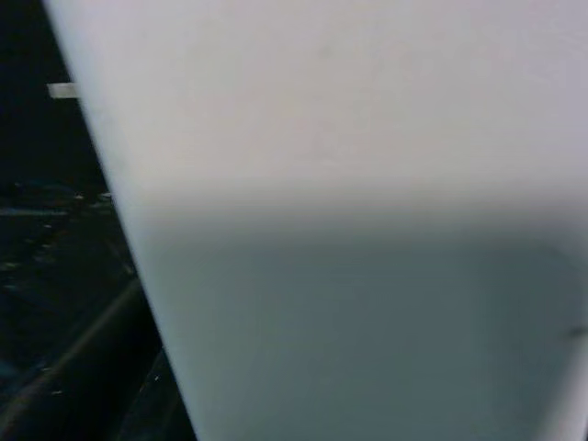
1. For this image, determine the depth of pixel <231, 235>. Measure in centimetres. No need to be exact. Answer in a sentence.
Pixel <231, 235> appears at a camera distance of 7 centimetres.
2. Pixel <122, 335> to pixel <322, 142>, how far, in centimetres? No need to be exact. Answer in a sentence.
In the real scene, pixel <122, 335> and pixel <322, 142> are separated by 5 centimetres, point to point.
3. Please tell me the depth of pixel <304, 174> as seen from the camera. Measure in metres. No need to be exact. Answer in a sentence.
In camera coordinates, pixel <304, 174> has a depth of 0.07 metres.
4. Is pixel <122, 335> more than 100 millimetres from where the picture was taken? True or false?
false
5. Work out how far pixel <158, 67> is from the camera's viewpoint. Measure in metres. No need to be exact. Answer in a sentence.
Measured from the camera, pixel <158, 67> is 0.06 metres away.
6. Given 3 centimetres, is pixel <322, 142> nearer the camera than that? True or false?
false
